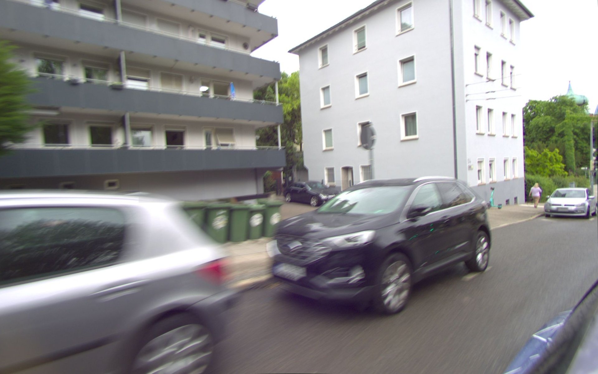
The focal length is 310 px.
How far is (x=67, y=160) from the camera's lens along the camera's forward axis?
42.6 ft

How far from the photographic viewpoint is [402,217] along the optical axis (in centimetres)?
415

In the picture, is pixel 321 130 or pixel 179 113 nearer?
pixel 179 113

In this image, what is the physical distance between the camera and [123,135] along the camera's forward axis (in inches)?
604

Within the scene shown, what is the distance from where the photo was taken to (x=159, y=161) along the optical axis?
603 inches

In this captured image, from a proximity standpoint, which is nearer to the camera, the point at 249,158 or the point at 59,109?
the point at 59,109

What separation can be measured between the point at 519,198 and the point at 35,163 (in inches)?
1121

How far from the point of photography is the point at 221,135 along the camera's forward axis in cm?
1896

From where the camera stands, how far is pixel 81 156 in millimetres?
13288

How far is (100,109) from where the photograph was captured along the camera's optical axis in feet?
45.3

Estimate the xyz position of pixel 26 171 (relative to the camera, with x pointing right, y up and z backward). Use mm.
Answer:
(-10589, 437, -12175)

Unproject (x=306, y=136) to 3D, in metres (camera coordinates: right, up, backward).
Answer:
(0.94, 3.88, -26.87)

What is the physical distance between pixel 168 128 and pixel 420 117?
1465 centimetres

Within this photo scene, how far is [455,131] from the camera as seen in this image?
17.3 metres

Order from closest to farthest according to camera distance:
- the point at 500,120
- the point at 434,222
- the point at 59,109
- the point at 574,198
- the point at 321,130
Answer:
the point at 434,222 < the point at 59,109 < the point at 574,198 < the point at 500,120 < the point at 321,130

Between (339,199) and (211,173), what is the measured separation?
14345 millimetres

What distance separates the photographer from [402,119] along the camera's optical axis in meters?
19.7

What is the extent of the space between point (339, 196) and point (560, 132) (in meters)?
69.2

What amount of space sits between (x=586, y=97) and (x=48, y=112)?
94.4 m

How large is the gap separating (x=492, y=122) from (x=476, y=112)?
126 inches

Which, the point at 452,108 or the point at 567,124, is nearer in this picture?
the point at 452,108

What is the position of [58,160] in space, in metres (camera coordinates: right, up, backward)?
(-9.82, 0.93, -12.82)

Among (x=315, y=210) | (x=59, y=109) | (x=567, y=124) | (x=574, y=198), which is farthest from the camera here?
(x=567, y=124)
